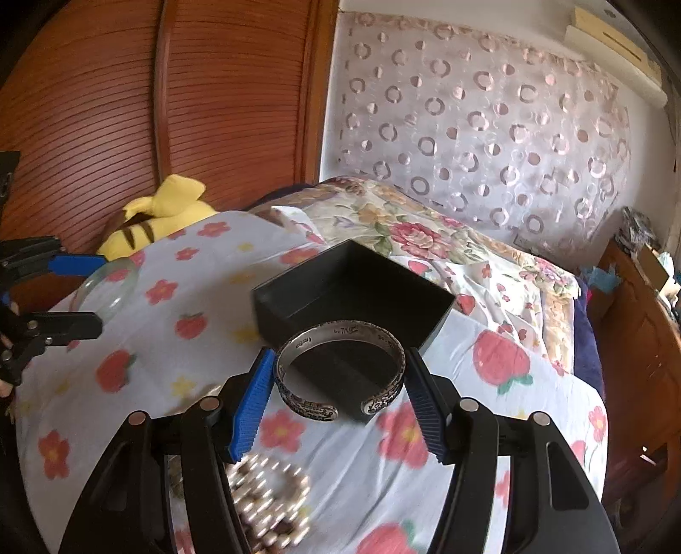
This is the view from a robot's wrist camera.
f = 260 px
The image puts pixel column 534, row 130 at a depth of 1.137 metres.
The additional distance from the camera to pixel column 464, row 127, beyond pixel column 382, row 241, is 0.497 metres.
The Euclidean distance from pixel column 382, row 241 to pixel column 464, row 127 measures 1.283 metres.
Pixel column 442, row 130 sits 1.526 metres from the camera.
